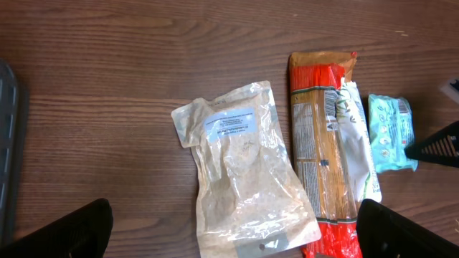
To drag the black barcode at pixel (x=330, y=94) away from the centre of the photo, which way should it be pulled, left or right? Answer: right
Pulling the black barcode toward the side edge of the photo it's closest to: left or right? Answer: right
